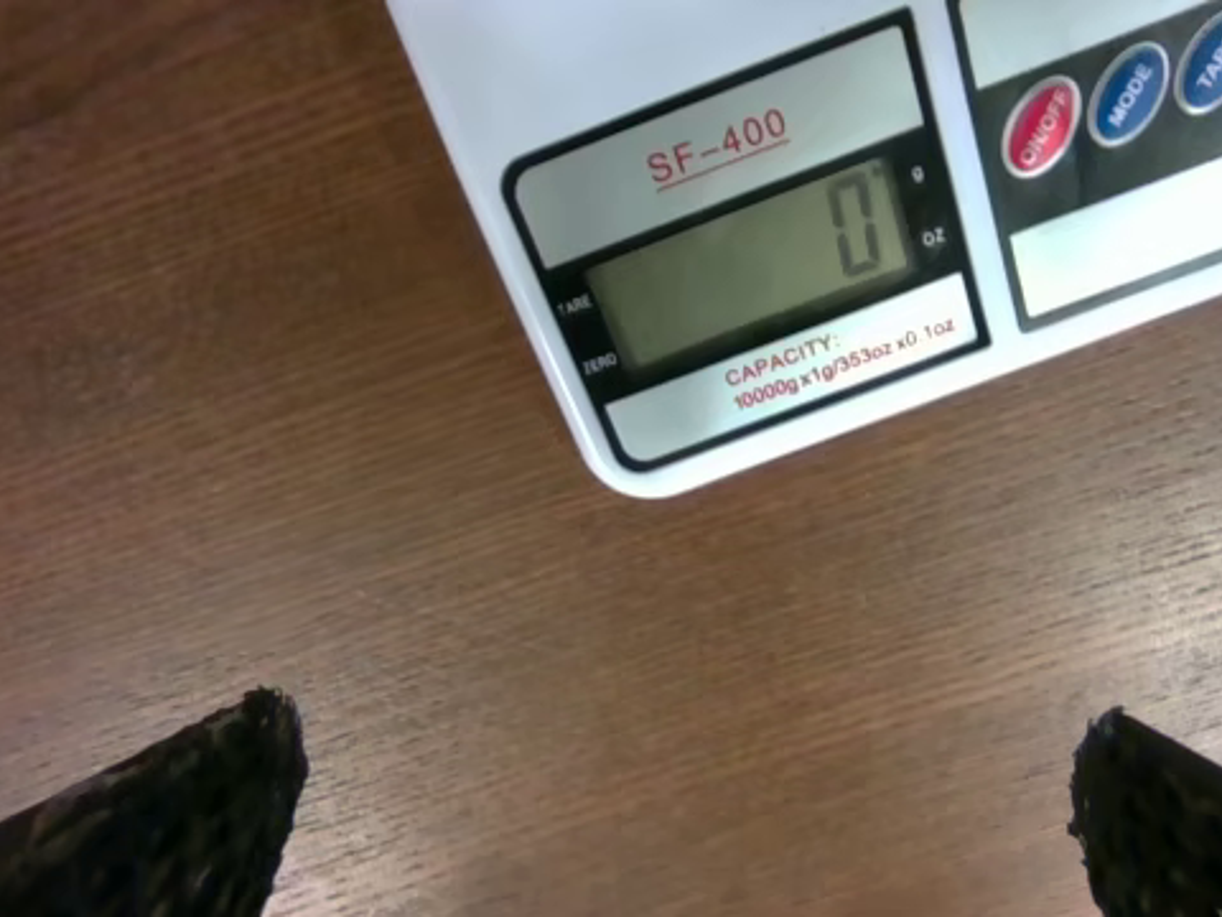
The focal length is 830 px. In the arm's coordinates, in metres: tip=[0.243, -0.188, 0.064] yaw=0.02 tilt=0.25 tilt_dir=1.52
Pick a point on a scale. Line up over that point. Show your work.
Scale: pixel (836, 202)
Going straight down, the gripper lands at: (692, 554)
Offset right in the picture ≈ 0.022 m
Offset up in the picture ≈ 0.067 m
Picture right, in the arm's axes = (cos(yaw), sin(yaw)) = (cos(0.02), sin(0.02)) = (1.000, 0.020)
Picture up, in the arm's axes = (-sin(yaw), cos(yaw)) = (-0.020, 1.000)
Move = offset right × picture right + offset up × picture up = 0.022 × (1.000, 0.020) + 0.067 × (-0.020, 1.000) = (0.021, 0.067) m
Target = tip + move = (0.243, -0.188) + (0.021, 0.067) = (0.264, -0.121) m
Distance to move = √(0.021² + 0.067²) = 0.070 m
Lined up already (within 0.02 m)? 0.070 ≥ 0.02, so no
